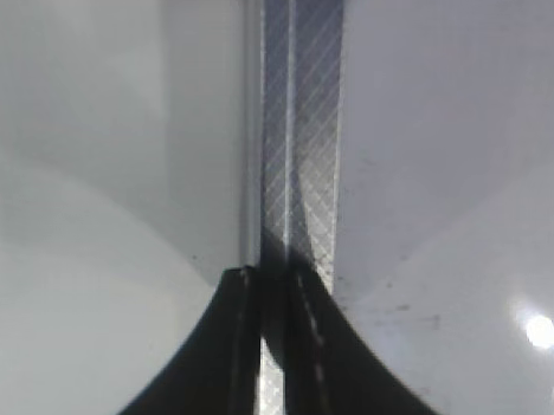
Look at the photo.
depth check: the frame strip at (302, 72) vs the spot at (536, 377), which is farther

the spot at (536, 377)

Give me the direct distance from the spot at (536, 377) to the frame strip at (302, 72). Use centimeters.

about 11.1 centimeters

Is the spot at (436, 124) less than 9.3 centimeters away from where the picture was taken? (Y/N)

N

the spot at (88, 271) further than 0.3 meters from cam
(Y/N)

N

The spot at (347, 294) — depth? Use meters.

about 0.148 meters

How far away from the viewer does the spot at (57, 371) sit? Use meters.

about 0.140 meters

